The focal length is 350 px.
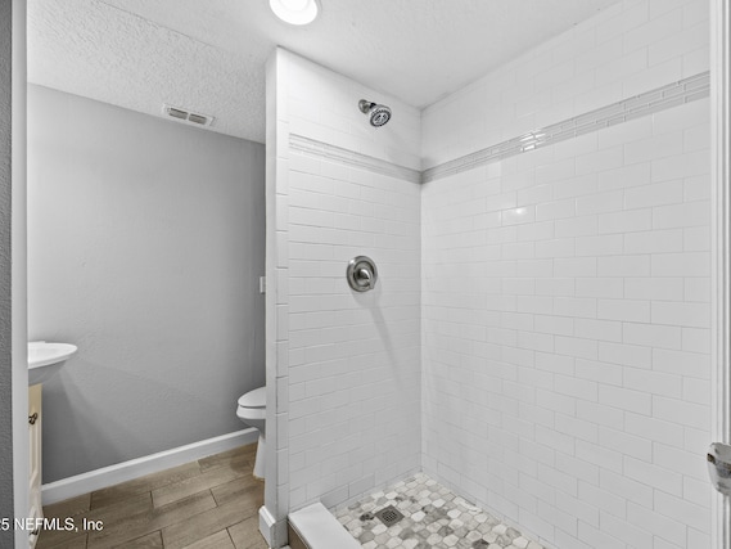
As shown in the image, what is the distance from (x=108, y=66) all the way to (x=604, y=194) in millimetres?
2363

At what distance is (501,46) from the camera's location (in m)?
1.62

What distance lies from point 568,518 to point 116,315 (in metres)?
2.54

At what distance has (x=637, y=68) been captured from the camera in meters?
1.29

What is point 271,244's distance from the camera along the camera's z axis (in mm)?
1644

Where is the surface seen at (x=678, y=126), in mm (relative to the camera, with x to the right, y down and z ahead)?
(1075, -506, 1185)

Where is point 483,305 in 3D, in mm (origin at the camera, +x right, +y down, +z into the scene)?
(610, 159, 1805)

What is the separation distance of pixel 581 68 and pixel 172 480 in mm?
2981

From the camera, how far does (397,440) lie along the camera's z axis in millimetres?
2029

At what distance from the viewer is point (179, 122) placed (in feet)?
7.70

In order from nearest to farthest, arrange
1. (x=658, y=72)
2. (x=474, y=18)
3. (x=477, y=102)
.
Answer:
(x=658, y=72) → (x=474, y=18) → (x=477, y=102)

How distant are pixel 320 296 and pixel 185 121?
5.16 feet

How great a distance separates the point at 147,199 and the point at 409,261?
1671 millimetres

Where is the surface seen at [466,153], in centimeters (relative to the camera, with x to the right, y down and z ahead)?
(55, -65, 190)

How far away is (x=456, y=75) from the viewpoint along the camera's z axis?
184 centimetres

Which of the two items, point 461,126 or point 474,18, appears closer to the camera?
point 474,18

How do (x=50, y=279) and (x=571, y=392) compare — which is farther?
(x=50, y=279)

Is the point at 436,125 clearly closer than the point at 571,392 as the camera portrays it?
No

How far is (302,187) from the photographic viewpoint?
5.59 ft

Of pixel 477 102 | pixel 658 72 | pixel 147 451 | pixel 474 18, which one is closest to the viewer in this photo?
pixel 658 72

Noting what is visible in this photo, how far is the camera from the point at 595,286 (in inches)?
54.6

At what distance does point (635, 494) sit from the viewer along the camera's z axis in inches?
50.4

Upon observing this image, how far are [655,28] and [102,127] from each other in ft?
8.92
